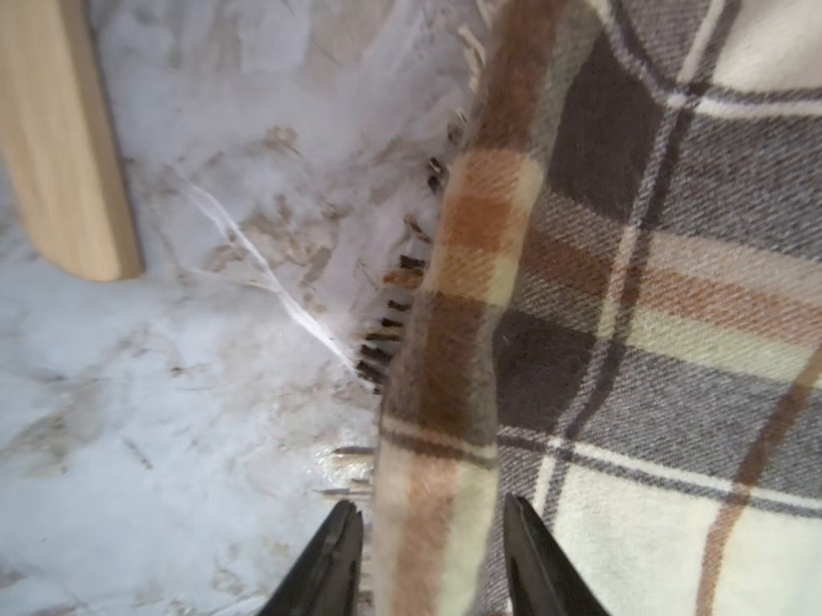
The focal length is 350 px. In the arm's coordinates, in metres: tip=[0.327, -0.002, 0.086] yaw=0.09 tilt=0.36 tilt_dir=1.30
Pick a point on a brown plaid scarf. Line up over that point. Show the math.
Brown plaid scarf: pixel (695, 320)
Where the gripper would land: (415, 412)
Gap right in the picture ≈ 0.100 m
Gap up in the picture ≈ 0.045 m
Picture right, in the arm's axes = (cos(yaw), sin(yaw)) = (cos(0.09), sin(0.09)) = (0.996, 0.090)
Picture up, in the arm's axes = (-sin(yaw), cos(yaw)) = (-0.090, 0.996)
Move = gap right × picture right + gap up × picture up = 0.100 × (0.996, 0.090) + 0.045 × (-0.090, 0.996) = (0.096, 0.054) m
Goal = tip + move = (0.327, -0.002) + (0.096, 0.054) = (0.423, 0.052) m
Length of the move = √(0.096² + 0.054²) = 0.110 m
Lined up before moving (within 0.02 m)? 0.110 ≥ 0.02, so no
